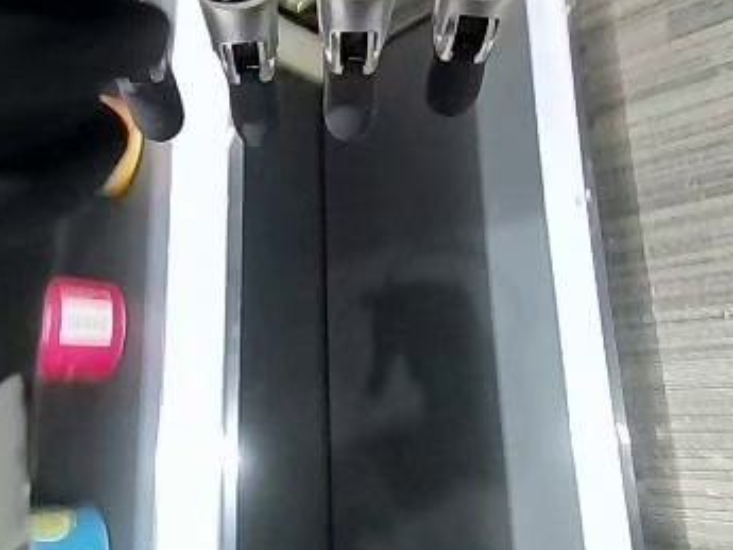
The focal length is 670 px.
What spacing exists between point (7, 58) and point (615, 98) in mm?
792

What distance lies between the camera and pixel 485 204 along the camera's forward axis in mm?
678

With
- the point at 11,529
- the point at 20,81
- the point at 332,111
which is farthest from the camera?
the point at 332,111

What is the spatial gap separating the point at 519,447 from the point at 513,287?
0.145 meters

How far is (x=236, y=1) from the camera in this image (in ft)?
0.405

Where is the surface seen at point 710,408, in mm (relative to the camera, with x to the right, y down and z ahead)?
(324, 124, 688)

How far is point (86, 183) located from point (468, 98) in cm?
13.5

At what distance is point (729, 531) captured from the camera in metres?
0.676

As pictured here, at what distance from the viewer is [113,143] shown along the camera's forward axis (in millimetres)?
63

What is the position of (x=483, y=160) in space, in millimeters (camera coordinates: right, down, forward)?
(116, -116, 680)

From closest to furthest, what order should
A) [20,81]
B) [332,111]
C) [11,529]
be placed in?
[20,81]
[11,529]
[332,111]

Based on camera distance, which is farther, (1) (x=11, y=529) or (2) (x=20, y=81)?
(1) (x=11, y=529)

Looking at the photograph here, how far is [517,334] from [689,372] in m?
0.186

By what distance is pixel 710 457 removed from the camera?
68.7 cm

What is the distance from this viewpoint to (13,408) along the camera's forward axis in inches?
2.56

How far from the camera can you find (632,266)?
2.429 feet

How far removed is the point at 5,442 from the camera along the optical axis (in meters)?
0.065

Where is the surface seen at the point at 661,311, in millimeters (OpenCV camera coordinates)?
(296, 34, 719)

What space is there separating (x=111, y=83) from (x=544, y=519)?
636 millimetres

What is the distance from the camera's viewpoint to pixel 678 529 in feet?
2.311

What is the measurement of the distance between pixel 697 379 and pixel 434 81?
2.036 ft

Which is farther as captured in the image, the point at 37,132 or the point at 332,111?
the point at 332,111
